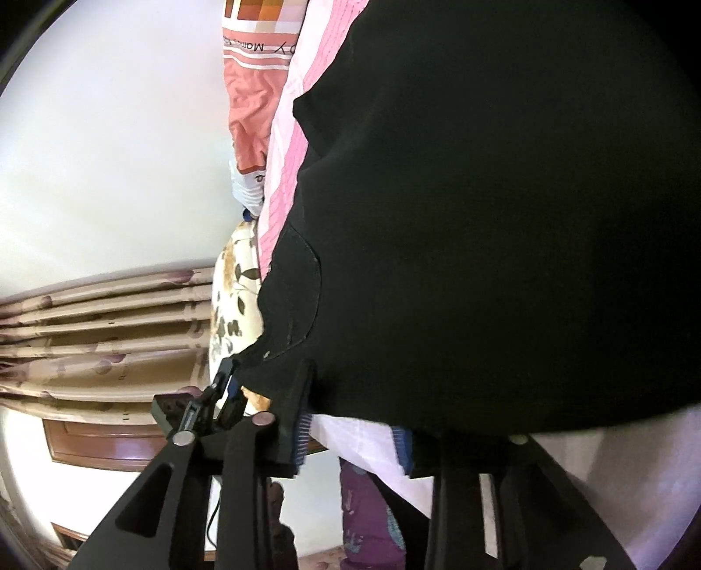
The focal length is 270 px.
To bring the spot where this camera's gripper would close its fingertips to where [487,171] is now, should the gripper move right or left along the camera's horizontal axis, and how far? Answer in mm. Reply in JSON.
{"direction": "right", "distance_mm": 42}

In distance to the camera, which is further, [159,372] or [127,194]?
[159,372]

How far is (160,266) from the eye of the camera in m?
1.074

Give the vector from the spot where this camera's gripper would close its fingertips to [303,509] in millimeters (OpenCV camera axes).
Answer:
(-227, 1027, 900)

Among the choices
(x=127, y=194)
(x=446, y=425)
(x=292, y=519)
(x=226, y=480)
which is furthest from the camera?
(x=292, y=519)

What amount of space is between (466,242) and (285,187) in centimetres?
36.1

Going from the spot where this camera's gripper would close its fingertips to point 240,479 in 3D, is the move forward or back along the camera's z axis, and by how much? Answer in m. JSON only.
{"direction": "back", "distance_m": 0.078}

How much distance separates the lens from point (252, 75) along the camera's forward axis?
1.065 feet

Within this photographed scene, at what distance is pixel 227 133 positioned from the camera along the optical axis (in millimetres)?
578

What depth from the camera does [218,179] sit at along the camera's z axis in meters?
0.734

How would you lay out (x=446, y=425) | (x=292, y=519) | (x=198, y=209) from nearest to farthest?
(x=446, y=425), (x=198, y=209), (x=292, y=519)

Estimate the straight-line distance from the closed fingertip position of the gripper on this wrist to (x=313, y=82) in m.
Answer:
0.284

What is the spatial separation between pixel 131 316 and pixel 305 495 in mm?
1214

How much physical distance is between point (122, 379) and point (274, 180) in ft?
3.916

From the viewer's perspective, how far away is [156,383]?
3.104ft

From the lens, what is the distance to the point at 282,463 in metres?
0.062

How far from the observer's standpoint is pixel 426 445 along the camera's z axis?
0.236 ft

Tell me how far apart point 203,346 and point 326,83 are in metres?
1.164

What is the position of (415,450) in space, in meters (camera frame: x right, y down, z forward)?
(0.021, 0.047, 0.071)

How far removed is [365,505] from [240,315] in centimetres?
61.4

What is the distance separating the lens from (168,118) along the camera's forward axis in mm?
451

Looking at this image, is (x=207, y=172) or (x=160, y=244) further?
(x=160, y=244)

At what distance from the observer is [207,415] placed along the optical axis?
0.924 ft

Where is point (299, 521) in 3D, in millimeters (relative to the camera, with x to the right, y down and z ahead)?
(-246, 1112, 981)

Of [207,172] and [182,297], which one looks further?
[182,297]

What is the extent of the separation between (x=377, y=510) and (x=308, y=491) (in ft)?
3.734

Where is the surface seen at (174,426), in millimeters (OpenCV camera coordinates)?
(-236, 175, 278)
